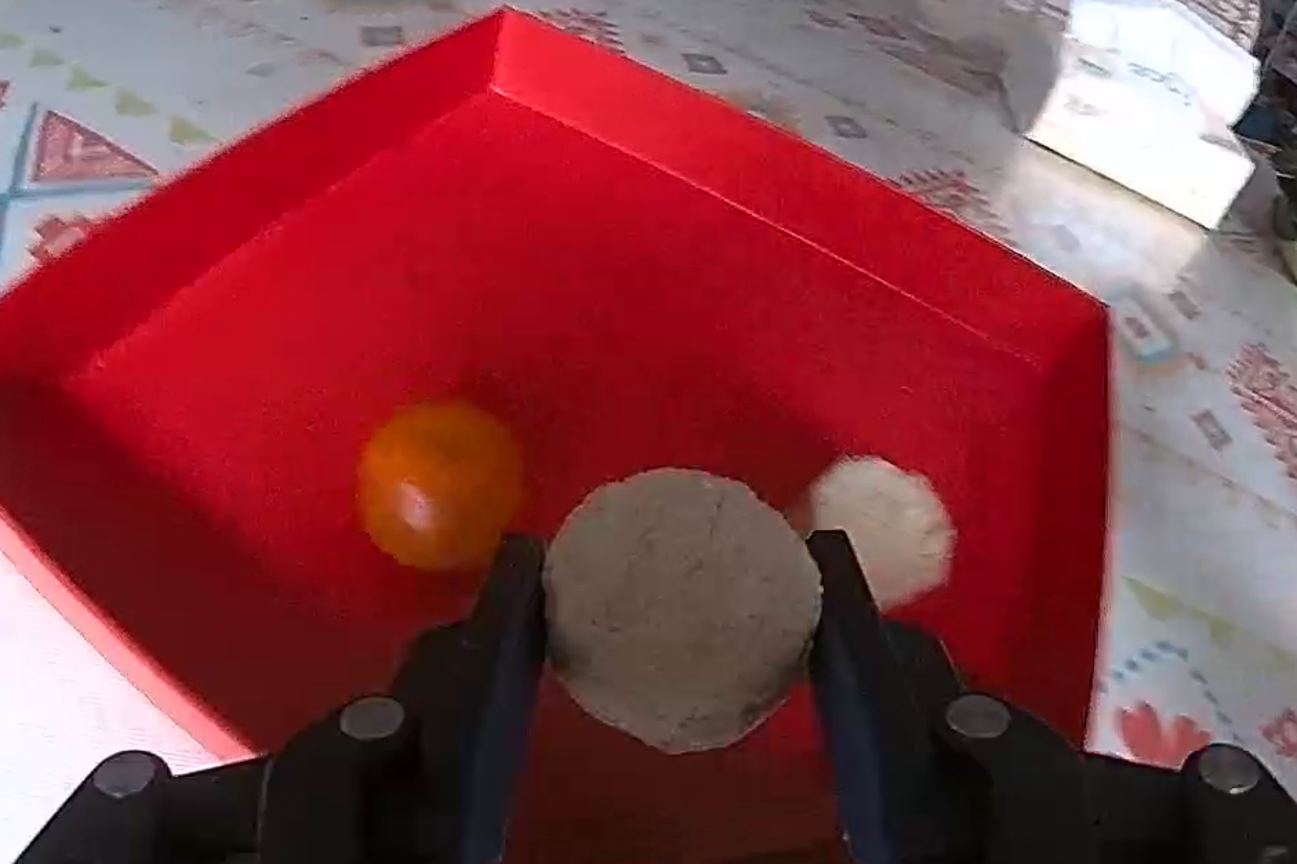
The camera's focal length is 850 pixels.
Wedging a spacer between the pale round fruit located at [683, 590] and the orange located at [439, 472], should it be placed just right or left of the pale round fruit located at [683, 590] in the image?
left

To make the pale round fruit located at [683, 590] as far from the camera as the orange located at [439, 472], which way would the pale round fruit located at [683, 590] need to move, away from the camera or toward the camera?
away from the camera

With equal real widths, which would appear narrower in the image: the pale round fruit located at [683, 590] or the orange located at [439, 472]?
the orange

